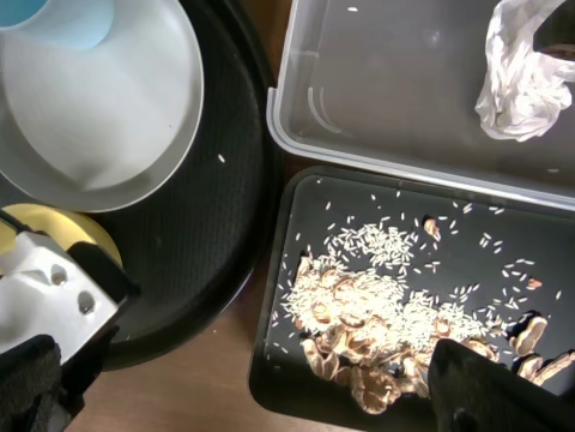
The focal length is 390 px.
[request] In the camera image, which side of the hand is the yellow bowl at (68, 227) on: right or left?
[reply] left
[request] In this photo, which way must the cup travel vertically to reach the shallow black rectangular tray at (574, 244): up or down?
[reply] down
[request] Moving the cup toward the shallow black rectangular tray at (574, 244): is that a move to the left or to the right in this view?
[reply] right
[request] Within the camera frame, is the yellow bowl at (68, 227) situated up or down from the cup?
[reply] down
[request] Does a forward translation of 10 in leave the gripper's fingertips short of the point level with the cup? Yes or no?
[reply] No
